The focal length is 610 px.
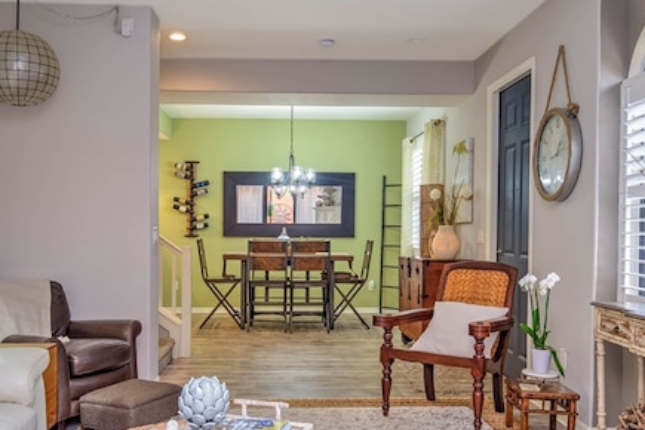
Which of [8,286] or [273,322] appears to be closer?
[8,286]

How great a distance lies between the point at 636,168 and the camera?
3.19 meters

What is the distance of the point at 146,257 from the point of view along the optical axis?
4.19m

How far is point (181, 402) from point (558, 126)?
294 centimetres

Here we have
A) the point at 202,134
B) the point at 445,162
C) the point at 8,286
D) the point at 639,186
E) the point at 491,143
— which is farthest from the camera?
the point at 202,134

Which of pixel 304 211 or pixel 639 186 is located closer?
pixel 639 186

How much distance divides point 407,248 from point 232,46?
13.1 ft

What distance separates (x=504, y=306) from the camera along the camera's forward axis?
3.96 meters

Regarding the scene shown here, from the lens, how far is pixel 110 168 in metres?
4.20

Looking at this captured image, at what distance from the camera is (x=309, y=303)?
781cm

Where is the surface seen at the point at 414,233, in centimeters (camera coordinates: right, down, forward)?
(117, 24, 779)

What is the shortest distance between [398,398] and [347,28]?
277cm

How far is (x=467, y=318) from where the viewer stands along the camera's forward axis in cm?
392

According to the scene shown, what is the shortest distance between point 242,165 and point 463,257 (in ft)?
12.3

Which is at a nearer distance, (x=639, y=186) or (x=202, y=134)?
(x=639, y=186)

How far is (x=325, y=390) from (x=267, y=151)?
475cm

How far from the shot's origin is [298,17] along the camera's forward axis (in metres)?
4.44

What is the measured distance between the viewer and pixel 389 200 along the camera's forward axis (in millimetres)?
8710

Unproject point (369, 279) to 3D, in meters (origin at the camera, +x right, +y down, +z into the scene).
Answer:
(0.67, 0.92, 8.69)

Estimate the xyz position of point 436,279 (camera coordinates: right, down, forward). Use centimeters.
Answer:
(108, 61, 578)

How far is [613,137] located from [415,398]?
2.13 meters

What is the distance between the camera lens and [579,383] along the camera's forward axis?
353 centimetres

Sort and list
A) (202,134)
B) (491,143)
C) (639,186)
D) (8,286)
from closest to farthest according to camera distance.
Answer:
(639,186) < (8,286) < (491,143) < (202,134)
